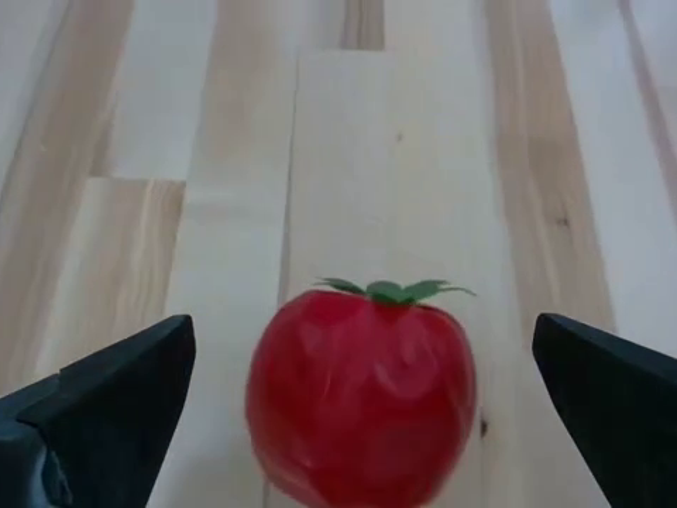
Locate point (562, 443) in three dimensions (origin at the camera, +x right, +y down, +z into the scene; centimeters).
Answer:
(7.9, 6.7, 16.3)

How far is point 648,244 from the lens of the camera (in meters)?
0.195

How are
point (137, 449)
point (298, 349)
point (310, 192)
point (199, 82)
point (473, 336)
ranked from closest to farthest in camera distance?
point (137, 449)
point (298, 349)
point (473, 336)
point (310, 192)
point (199, 82)

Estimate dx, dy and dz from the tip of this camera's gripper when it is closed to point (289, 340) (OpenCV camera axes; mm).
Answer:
(-19, 2, 6)

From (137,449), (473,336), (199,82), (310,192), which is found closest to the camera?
(137,449)

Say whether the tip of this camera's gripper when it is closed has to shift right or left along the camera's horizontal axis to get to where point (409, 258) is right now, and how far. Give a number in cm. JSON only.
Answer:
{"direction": "right", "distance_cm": 2.2}

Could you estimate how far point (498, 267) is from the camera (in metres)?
0.188

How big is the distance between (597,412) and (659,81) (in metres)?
0.214

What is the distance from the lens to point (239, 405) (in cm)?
16.3

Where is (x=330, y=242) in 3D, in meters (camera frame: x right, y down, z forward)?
(-0.003, -0.005, 0.189)

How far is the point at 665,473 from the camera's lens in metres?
0.073

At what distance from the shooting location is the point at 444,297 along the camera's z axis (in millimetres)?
182

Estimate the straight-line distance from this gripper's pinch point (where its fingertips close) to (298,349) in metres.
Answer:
0.017

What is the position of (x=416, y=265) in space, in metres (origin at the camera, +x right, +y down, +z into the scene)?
(0.031, 0.005, 0.186)

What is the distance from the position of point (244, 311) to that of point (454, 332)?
0.284 feet

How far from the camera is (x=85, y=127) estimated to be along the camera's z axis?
0.205 meters

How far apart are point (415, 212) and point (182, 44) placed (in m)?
0.145

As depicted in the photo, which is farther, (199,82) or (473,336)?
(199,82)

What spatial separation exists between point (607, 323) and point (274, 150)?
15.5cm

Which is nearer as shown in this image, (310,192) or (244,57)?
(310,192)

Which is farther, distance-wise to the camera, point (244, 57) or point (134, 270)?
point (244, 57)

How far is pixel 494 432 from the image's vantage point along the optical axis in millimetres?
163

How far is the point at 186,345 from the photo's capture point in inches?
3.96

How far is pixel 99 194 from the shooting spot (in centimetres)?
19.3

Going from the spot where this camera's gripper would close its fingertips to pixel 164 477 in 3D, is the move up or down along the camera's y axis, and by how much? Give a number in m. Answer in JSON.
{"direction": "down", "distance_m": 0.056}

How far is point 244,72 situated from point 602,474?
21.0 cm

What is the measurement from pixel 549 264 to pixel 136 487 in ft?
0.553
